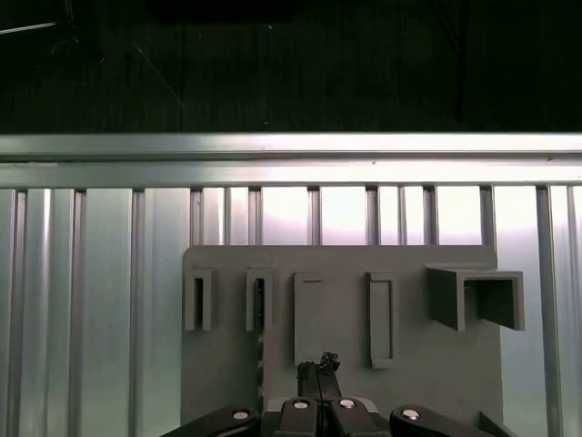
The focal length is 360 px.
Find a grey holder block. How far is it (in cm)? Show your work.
Pixel: (457, 287)
Edge pixels: (429, 298), (522, 296)
Span in the image = sqrt((522 - 429)**2 + (298 - 296)**2) = 93 px
Actual span ~ 5.2 cm
Distance from the camera = focal length * actual span / span in the image = 360 * 5.2 / 93 = 20.1 cm
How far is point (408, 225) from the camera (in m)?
0.244
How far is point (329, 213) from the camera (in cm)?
24.4
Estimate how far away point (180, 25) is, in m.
1.100
